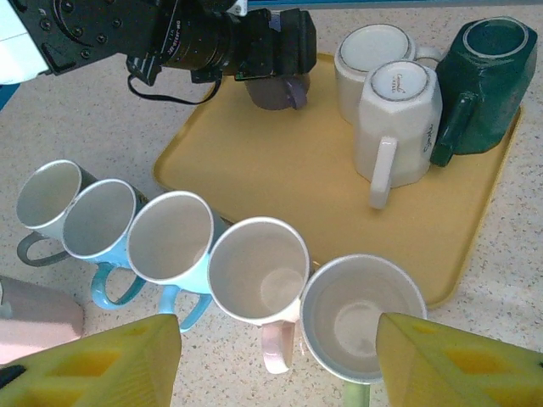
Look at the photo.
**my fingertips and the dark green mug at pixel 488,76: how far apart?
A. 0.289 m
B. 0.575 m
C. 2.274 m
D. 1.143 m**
A.

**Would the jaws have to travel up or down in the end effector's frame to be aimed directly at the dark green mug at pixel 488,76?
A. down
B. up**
B.

